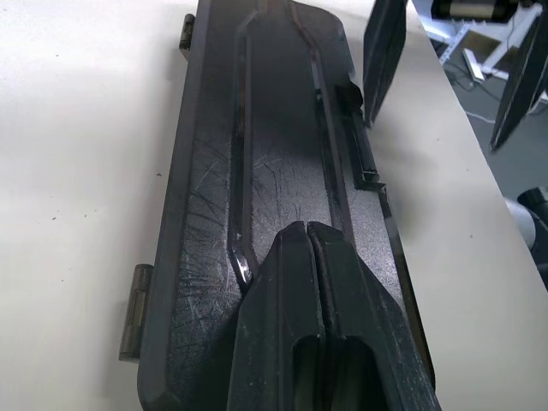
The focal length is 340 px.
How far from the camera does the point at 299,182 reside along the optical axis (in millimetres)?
114

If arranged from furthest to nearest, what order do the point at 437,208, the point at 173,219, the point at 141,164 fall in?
1. the point at 437,208
2. the point at 141,164
3. the point at 173,219

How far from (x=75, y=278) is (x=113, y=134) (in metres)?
0.059

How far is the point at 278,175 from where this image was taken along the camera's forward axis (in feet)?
0.372

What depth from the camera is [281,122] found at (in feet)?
0.420

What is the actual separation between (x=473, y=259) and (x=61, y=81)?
0.197 m

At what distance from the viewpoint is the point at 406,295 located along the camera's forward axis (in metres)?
0.103

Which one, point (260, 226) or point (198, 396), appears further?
point (260, 226)

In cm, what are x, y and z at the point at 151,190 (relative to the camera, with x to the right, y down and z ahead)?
(-4.5, -0.6, 12.5)

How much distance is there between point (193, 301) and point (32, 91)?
11.5 centimetres

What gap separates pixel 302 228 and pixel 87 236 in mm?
72

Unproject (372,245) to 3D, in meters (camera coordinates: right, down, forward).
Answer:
(0.032, 0.013, 0.109)

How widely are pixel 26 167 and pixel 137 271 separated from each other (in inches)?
2.42

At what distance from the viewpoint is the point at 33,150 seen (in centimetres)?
12.0

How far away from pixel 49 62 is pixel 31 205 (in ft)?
0.234

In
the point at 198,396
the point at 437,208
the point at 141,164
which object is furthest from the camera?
the point at 437,208

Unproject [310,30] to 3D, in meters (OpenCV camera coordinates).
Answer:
(0.019, -0.091, 0.173)

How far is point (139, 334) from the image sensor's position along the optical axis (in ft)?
0.281

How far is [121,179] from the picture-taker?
12.4 centimetres

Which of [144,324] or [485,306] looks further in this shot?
[485,306]

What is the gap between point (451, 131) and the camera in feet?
0.671

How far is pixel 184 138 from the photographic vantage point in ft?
0.361
